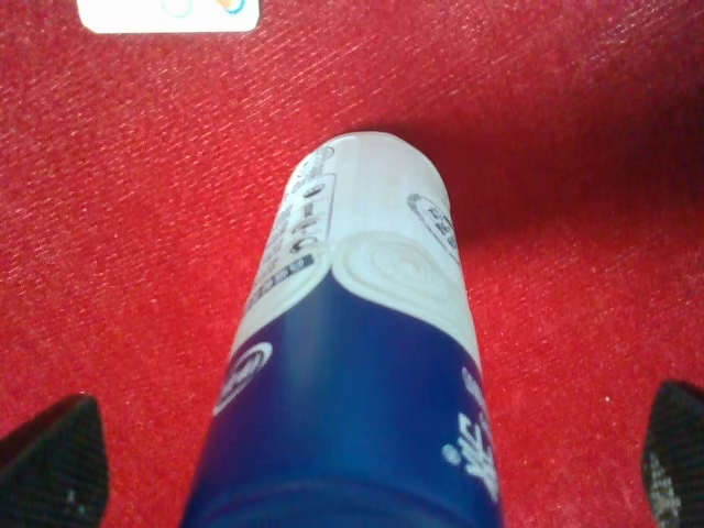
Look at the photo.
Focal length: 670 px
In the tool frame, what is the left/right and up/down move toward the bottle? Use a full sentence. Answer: For the TCP to aim directly at the bottle, the required in-plane correction is 0.5 cm to the left and 2.2 cm up.
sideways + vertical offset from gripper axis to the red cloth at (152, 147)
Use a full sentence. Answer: Relative to where the gripper currently aims, the red cloth lies 6.7 cm to the left and 2.9 cm up.
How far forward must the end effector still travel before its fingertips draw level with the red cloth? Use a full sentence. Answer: For the fingertips to be even with the red cloth, the arm must advance 10.6 cm.
